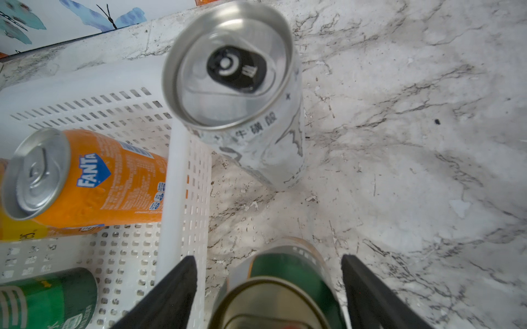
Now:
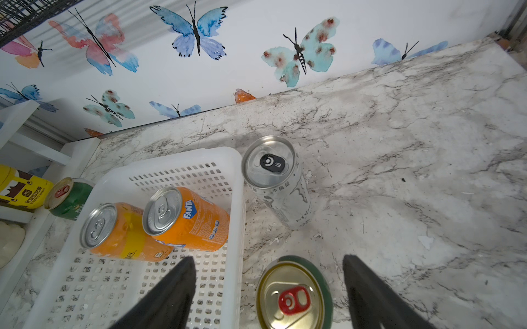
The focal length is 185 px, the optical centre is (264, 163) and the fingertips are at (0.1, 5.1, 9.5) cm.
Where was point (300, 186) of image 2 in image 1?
[297, 126]
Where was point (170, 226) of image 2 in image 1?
[51, 202]
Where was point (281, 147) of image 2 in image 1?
[261, 33]
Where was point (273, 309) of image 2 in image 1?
out of view
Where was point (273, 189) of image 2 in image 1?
[237, 131]
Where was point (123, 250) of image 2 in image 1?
[4, 233]
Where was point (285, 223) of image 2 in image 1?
[266, 184]
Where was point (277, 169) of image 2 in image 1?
[247, 80]
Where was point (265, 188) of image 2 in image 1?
[218, 128]
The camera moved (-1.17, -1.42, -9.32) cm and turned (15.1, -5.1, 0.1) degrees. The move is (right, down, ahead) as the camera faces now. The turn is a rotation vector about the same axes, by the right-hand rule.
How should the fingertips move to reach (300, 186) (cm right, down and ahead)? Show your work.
Same point in image 1: (297, 126)
Lens distortion: small
Without the rotation = (297, 126) rotated by (-15.1, 5.1, -0.1) degrees = (314, 175)
Shift in x = 314 - 300 = 14 px
Pixels from centre = 314 - 264 = 50 px
Depth = (focal length * move right - pixels from centre * move ahead) / shift = (185 * (-1.17) - 50 * (-9.32)) / 14 = (-216.45 - (-466)) / 14 = 249.55 / 14 = 17.8 cm
Right of the camera: about 3.5 cm
Down from the camera: about 2.0 cm
Offset = (right, down, depth) - fingertips = (3.5, 2.0, 17.8) - (0.1, 5.1, 9.5) = (3.4, -3.1, 8.3) cm
If I closed now, would that point be between the fingertips? no
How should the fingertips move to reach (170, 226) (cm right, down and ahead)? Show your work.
Same point in image 1: (51, 202)
Lens distortion: small
Without the rotation = (51, 202) rotated by (-15.1, 5.1, -0.1) degrees = (69, 251)
Shift in x = 69 - 170 = -101 px
Pixels from centre = 69 - 264 = -195 px
Depth = (focal length * move right - pixels from centre * move ahead) / shift = (185 * (-1.17) - (-195) * (-9.32)) / (-101) = (-216.45 - 1817.4) / (-101) = -2033.85 / (-101) = 20.1 cm
Right of the camera: about -10.2 cm
Down from the camera: about 6.5 cm
Offset = (right, down, depth) - fingertips = (-10.2, 6.5, 20.1) - (0.1, 5.1, 9.5) = (-10.3, 1.4, 10.6) cm
If I closed now, would that point be between the fingertips? no
